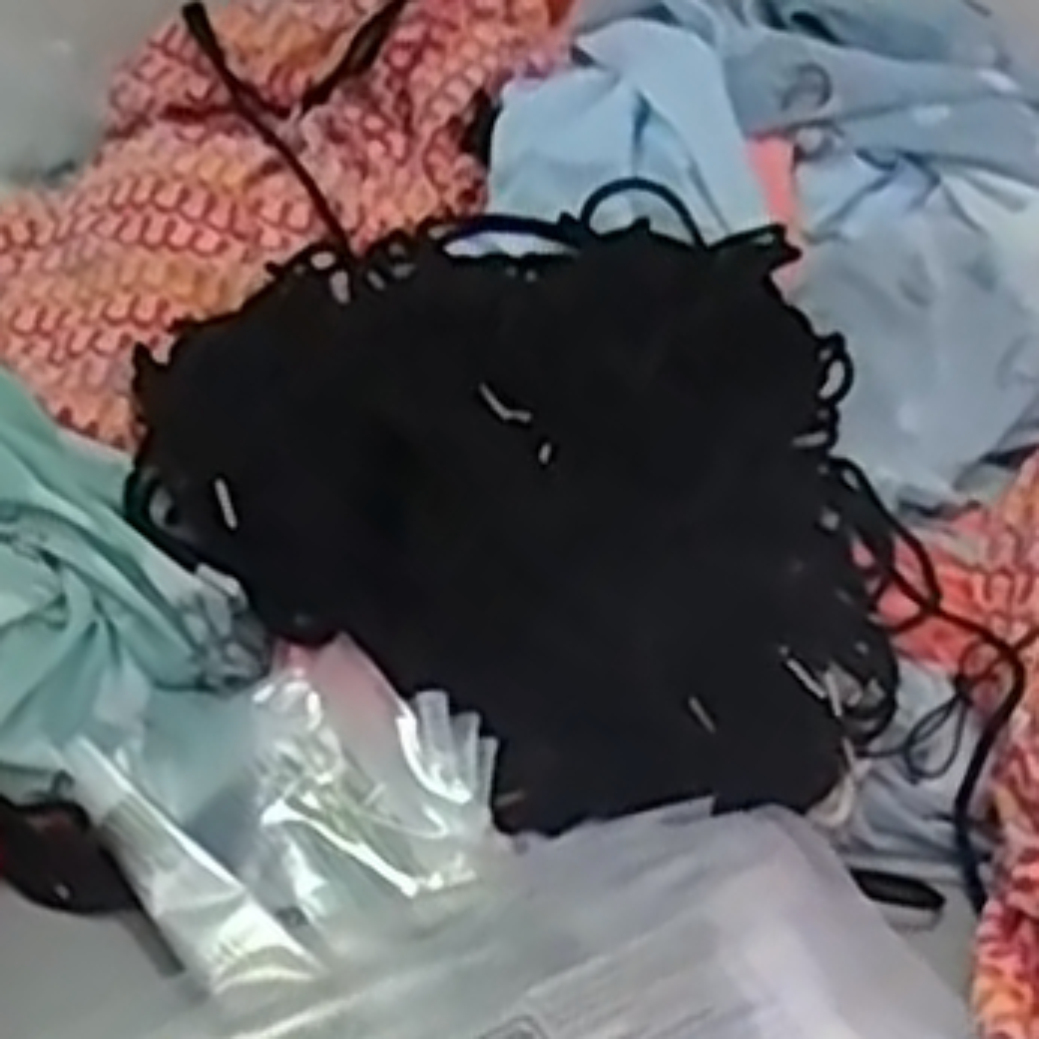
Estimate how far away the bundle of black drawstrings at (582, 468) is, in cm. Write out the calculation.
Edges: (131, 516), (899, 522)
Actual size ≈ 33.9 cm
Size in the image = √((899 - 131)² + (522 - 516)²) = 768 px
Focal length ≈ 1820 px
Depth = focal length · actual size / size in the image = 1820 · 33.9 / 768 = 80.3 cm
